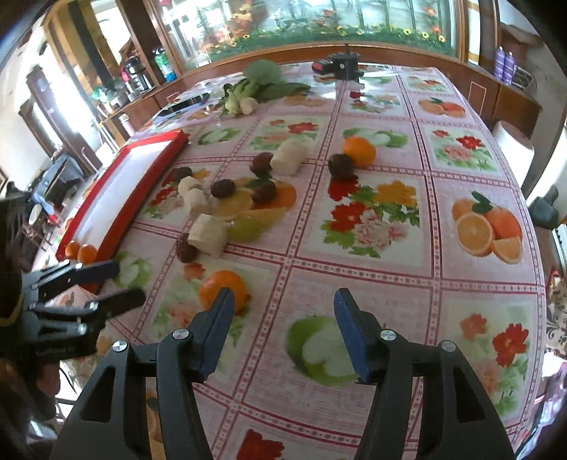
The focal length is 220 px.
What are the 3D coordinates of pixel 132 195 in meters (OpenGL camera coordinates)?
(-0.201, 0.055, -0.239)

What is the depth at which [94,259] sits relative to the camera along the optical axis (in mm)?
192

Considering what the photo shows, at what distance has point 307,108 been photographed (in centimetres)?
30.8

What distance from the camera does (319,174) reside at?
8.71 inches

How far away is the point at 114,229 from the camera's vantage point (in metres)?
0.220

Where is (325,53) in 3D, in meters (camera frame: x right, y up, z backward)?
(0.233, 0.961, -0.832)

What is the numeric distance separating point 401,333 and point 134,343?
23.0 centimetres

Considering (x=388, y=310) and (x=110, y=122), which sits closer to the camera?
(x=388, y=310)

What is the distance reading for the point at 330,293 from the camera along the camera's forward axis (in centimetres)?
15.3

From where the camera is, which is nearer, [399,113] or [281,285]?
[281,285]

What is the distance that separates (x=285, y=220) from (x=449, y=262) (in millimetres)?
148

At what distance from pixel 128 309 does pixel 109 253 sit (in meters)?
0.138

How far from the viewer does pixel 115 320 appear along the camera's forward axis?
17.5 cm

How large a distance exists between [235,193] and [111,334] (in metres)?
0.215

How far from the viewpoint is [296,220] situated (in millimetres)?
195

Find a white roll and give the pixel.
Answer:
(512, 142)

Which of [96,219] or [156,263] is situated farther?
[96,219]

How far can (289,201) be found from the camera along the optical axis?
20.9cm
